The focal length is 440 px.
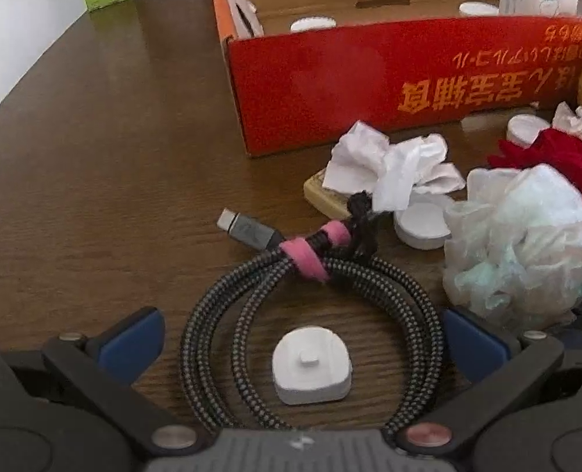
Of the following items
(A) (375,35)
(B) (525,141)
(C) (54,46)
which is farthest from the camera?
(C) (54,46)

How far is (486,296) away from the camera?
0.126m

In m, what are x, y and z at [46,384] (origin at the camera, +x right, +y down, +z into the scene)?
(-0.055, 0.035, 0.083)

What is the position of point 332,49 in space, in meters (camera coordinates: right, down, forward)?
(0.020, -0.088, 0.192)

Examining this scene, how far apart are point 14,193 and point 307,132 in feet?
0.645

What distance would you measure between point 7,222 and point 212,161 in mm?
137

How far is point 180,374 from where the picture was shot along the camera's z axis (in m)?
0.138

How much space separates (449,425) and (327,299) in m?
0.110

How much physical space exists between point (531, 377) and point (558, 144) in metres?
0.134

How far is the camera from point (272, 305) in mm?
173

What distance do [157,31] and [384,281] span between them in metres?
0.390

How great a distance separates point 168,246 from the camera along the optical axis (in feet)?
0.662

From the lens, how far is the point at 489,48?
204mm

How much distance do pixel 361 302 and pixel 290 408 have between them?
0.051m

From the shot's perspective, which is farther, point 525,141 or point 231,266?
point 525,141

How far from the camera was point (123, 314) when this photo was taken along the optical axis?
0.178 metres

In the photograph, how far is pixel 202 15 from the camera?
1.386ft

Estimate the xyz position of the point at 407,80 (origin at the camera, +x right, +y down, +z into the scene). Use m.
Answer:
(0.062, -0.082, 0.214)

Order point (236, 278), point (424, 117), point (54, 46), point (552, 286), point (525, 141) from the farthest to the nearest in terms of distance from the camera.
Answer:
point (54, 46)
point (424, 117)
point (525, 141)
point (236, 278)
point (552, 286)

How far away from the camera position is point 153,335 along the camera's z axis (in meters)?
0.128

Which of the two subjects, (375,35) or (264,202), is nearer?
(375,35)

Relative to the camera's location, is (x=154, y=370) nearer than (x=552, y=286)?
No

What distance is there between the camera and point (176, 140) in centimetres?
26.1
